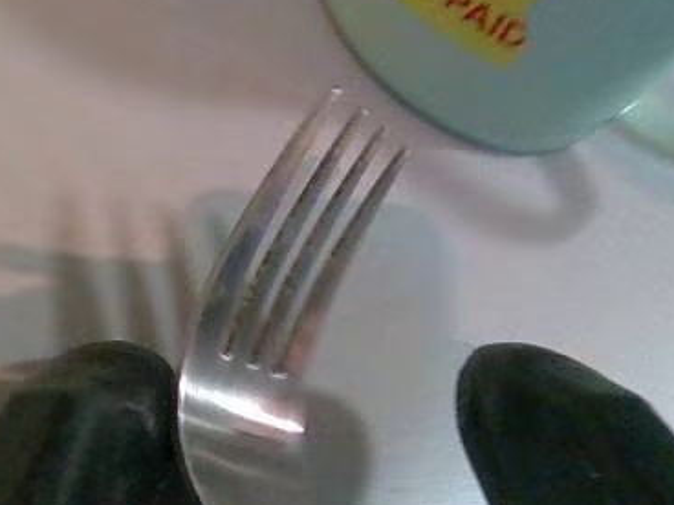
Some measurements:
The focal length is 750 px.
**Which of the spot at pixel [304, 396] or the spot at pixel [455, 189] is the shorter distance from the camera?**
the spot at pixel [304, 396]

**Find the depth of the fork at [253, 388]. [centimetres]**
10.5 cm

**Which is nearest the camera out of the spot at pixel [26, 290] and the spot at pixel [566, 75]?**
the spot at pixel [26, 290]

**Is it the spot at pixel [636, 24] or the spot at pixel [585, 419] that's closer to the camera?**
the spot at pixel [585, 419]

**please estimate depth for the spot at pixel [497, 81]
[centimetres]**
14.2 cm

